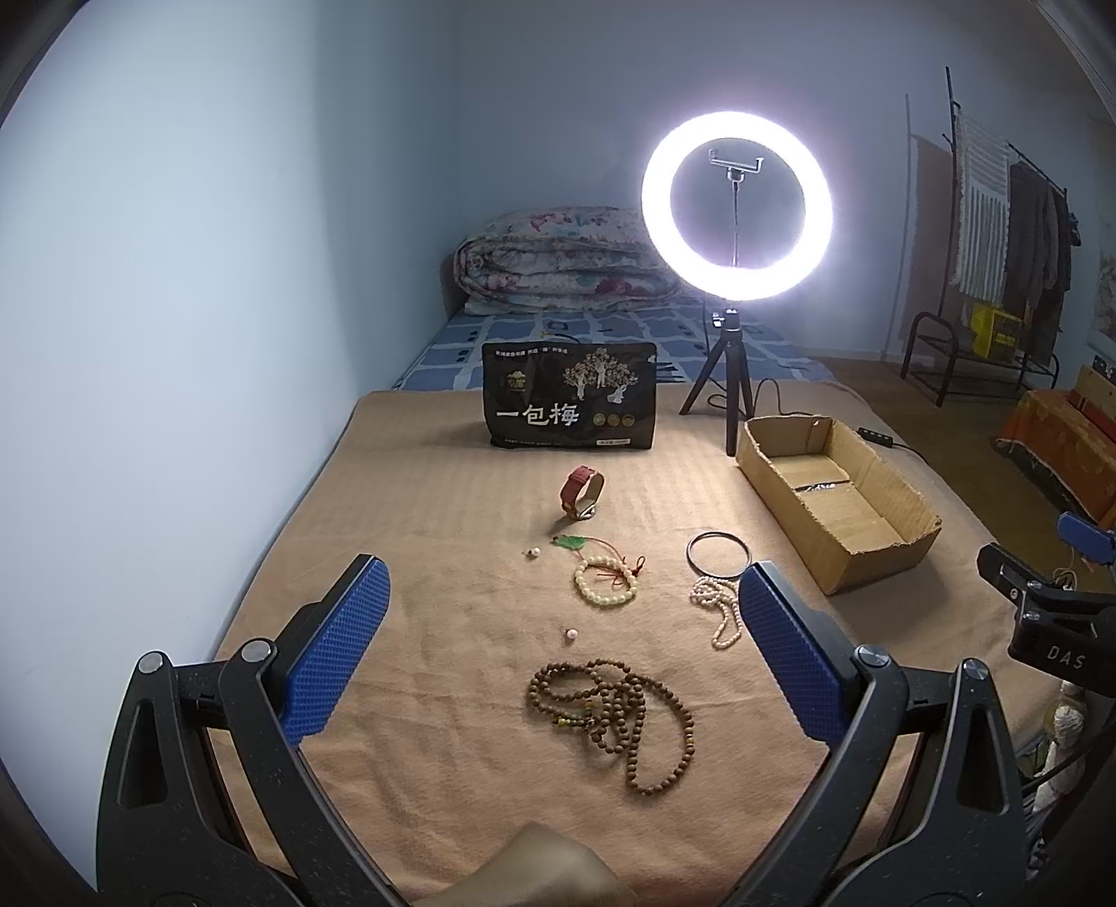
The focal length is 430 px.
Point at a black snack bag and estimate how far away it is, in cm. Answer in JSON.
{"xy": [548, 395], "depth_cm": 58.4}
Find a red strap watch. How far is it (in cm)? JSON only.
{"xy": [579, 505], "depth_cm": 49.3}
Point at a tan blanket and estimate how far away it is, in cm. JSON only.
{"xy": [432, 757], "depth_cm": 24.5}
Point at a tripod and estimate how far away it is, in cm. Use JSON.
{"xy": [730, 345], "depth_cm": 57.2}
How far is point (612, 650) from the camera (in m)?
0.332
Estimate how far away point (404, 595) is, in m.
0.382
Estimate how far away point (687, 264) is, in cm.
52.2
